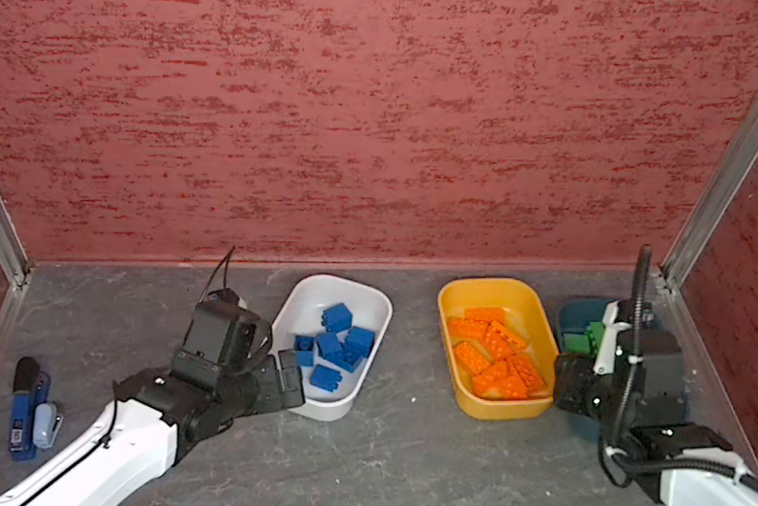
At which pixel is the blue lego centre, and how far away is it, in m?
(358, 342), 1.096 m
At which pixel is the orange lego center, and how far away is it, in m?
(467, 351), 1.099 m
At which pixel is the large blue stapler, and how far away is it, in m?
(32, 386), 1.048 m
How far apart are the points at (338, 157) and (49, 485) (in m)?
0.739
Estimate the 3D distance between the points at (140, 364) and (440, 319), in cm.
48.5
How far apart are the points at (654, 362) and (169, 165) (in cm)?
77.3
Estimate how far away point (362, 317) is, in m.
1.153
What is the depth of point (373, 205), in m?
1.163
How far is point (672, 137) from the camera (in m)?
1.072
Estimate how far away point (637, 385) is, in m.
0.681
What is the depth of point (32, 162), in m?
1.107
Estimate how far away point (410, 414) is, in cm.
104.7
